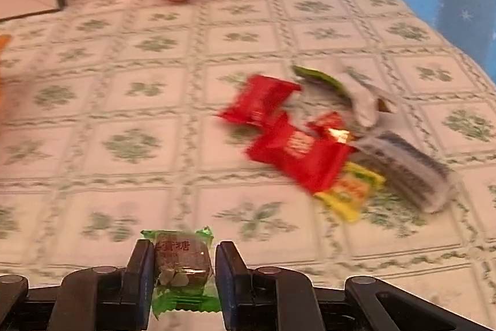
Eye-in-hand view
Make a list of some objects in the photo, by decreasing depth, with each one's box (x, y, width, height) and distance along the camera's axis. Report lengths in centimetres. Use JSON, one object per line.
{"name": "red candy packet", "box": [219, 75, 82, 52], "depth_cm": 35.5}
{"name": "red candy packet", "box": [306, 111, 49, 32], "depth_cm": 32.7}
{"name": "red candy packet", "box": [246, 112, 108, 82], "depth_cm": 29.9}
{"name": "yellow candy packet", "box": [315, 162, 70, 60], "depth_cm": 28.6}
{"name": "clear plastic snack package", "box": [355, 130, 102, 84], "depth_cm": 26.3}
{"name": "clear plastic snack package", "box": [141, 227, 80, 90], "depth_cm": 13.1}

